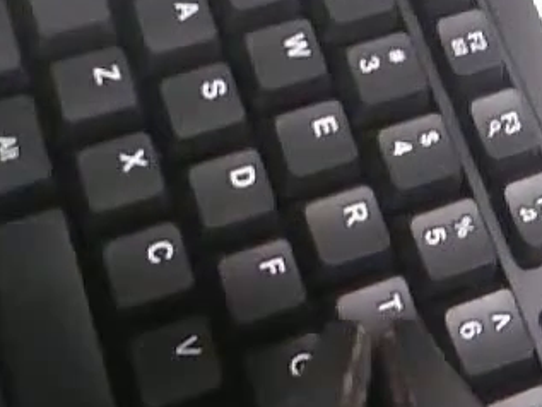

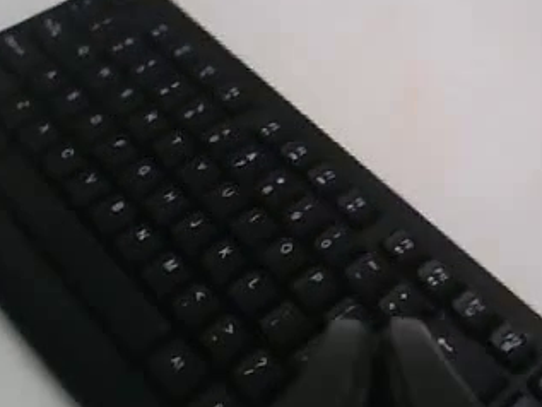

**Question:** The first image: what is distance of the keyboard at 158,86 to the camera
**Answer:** 6.9 inches

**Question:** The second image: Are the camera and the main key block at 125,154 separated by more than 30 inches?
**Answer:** No

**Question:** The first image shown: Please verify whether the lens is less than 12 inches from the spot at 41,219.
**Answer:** Yes

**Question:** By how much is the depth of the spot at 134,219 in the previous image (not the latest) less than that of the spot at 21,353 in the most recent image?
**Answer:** 6.7 inches

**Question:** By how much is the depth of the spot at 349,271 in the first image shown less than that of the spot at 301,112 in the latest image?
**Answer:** 10.0 inches

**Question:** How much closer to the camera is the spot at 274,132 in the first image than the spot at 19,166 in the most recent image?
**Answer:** 7.9 inches

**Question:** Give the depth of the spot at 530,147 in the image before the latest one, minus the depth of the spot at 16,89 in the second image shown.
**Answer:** -9.0 inches

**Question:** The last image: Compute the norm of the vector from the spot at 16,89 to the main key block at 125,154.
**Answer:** 2.6 inches

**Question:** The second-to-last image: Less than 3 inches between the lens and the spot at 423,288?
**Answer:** No

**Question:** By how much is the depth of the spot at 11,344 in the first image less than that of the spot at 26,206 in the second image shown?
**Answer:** 7.7 inches

